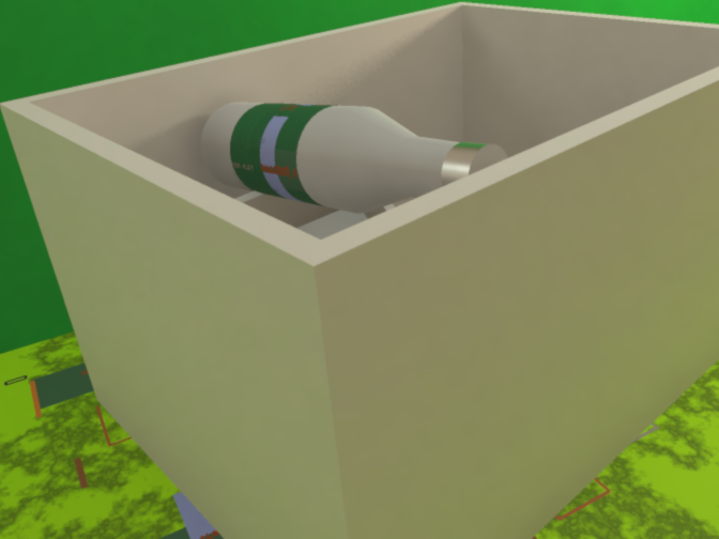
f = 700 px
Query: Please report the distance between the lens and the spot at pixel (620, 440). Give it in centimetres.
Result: 42.0cm
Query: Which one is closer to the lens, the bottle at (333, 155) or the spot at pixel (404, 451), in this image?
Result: the spot at pixel (404, 451)
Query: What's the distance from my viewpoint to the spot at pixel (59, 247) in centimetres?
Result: 43.5cm
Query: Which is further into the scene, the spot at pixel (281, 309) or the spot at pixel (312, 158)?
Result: the spot at pixel (312, 158)
